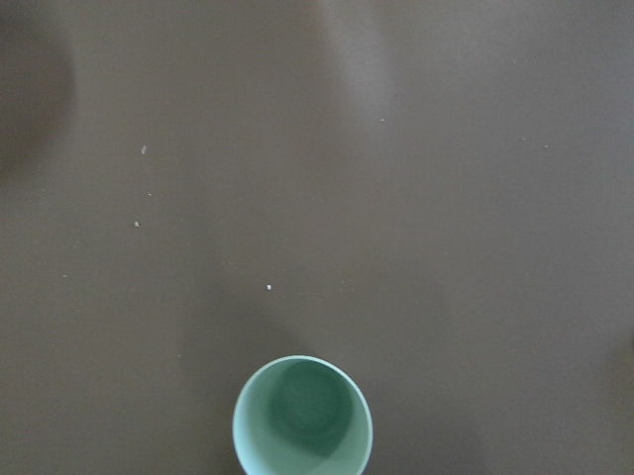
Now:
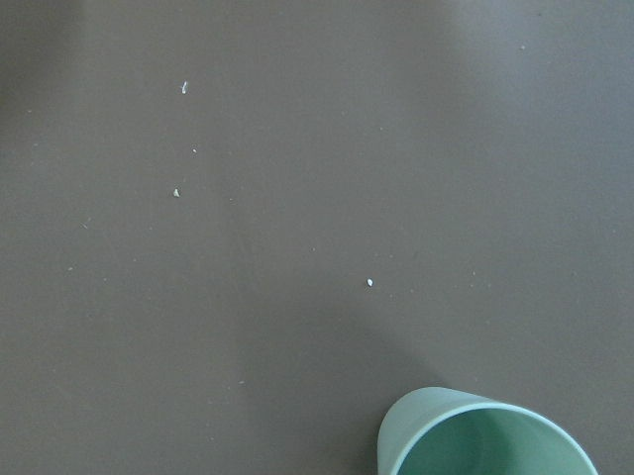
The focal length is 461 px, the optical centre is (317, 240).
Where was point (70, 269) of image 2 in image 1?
[64, 277]
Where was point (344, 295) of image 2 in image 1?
[250, 296]
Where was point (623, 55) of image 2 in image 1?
[458, 123]
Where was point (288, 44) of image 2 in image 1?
[217, 118]
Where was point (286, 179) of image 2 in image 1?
[213, 214]
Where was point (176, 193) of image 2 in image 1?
[137, 224]
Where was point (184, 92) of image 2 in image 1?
[143, 153]
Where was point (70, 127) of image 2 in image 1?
[66, 178]
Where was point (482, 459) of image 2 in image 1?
[340, 411]
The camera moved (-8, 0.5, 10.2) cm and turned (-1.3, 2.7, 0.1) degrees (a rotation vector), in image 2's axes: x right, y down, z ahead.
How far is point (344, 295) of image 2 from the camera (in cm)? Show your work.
Same point in image 1: (250, 296)
Lens distortion: small
With the camera's turn undone = (250, 296) rotated by (1.3, -2.7, -0.1) degrees = (228, 286)
Parallax in x = 228 − 344 = -116 px
Pixels from centre = 228 − 317 = -89 px
Depth = (focal length × move right − pixels from centre × move ahead) / parallax = (461 × (-8) − (-89) × 10.2) / (-116) = (-3688 − (-907.8)) / (-116) = -2780.2 / (-116) = 24.0 cm
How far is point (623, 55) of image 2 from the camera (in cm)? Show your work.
Same point in image 1: (458, 123)
Lens distortion: small
With the camera's turn undone = (458, 123) rotated by (1.3, -2.7, -0.1) degrees = (435, 113)
Parallax in x = 435 − 623 = -188 px
Pixels from centre = 435 − 317 = 118 px
Depth = (focal length × move right − pixels from centre × move ahead) / parallax = (461 × (-8) − 118 × 10.2) / (-188) = (-3688 − 1203.6) / (-188) = -4891.6 / (-188) = 26.0 cm
